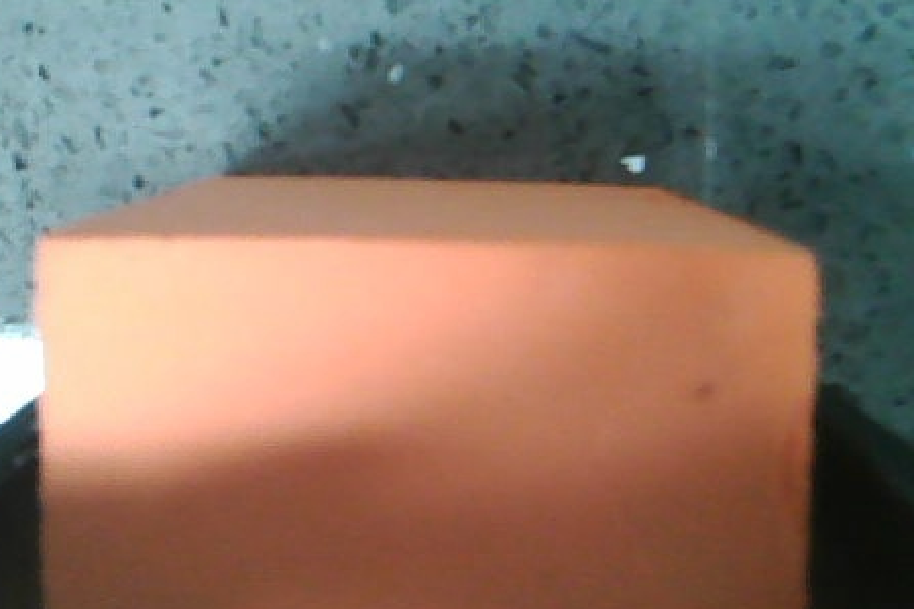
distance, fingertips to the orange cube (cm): 4
